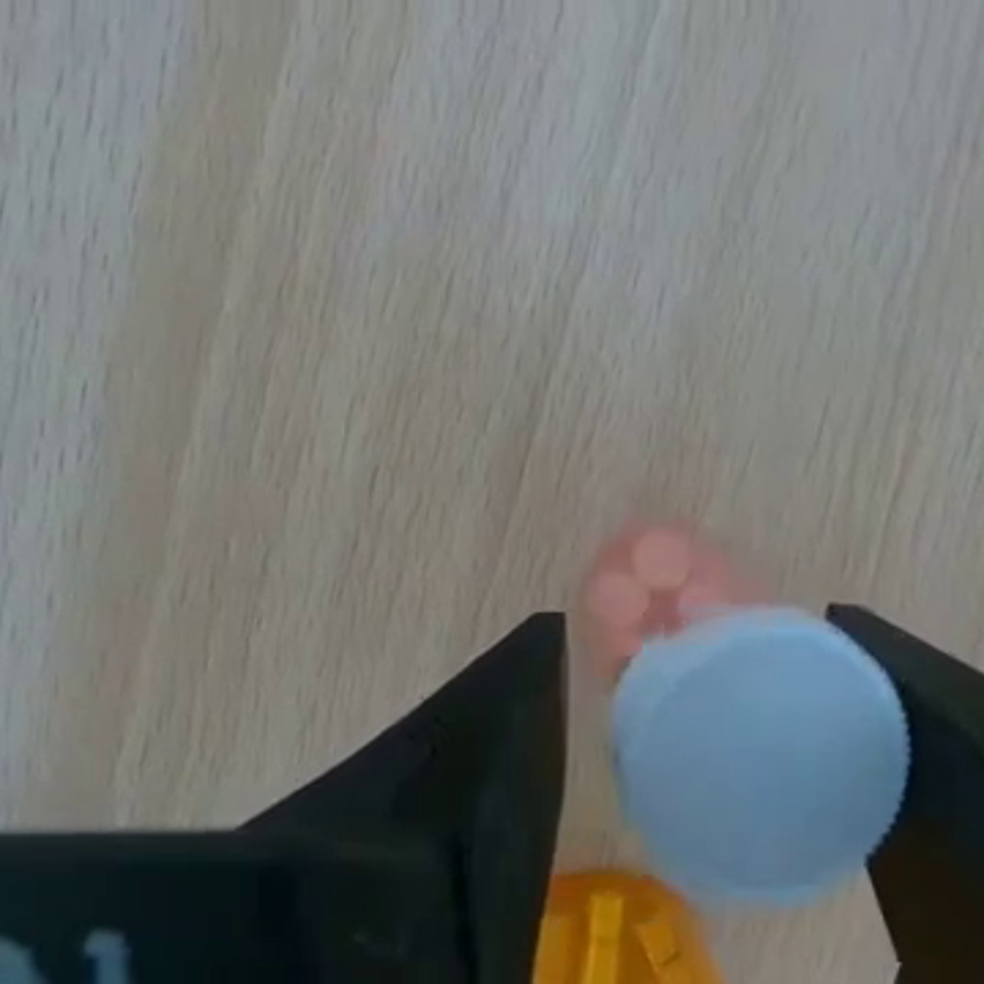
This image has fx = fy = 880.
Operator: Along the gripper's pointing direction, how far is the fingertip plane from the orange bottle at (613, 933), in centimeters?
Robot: 0.5 centimeters.
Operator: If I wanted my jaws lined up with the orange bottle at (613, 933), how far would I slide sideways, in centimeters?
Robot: Left: 1.0 centimeters.
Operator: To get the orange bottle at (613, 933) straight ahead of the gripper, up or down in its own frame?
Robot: Down.
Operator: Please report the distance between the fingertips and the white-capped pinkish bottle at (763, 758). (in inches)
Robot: 1.2 inches.
